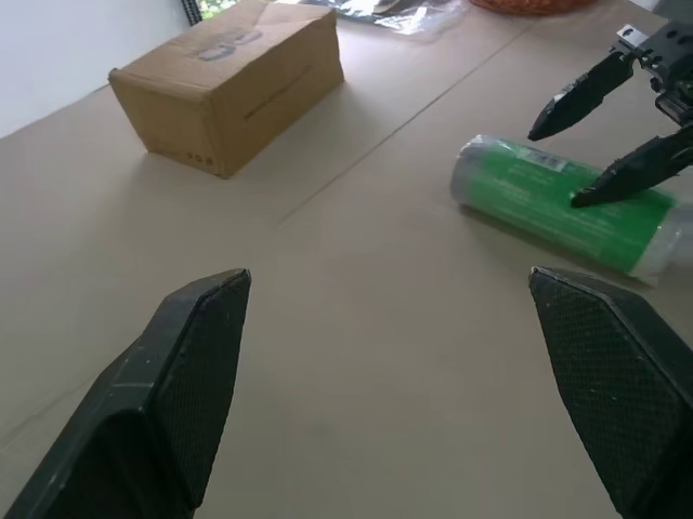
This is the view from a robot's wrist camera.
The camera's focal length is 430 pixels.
Checking: how far is the green canister near (563, 205) from my camera right now, in centimetres? Digits only. 27.0
Range to the point at (403, 123), in centimetres? Digits only. 42.4
Estimate the distance between the camera and the point at (444, 122). Use centimetres. Digits only. 41.5
I want to know how far the point at (147, 154) is from the camera. Use centimetres. Digits only. 45.2
How far is the point at (509, 198) from where the picture was taken, in centimetres? Digits only. 29.0
Can you tell how far the point at (206, 130) is from the camera, in centimetres? Digits only. 37.5
What's nearer the camera in this picture, the point at (173, 447) or the point at (522, 37)? point at (173, 447)
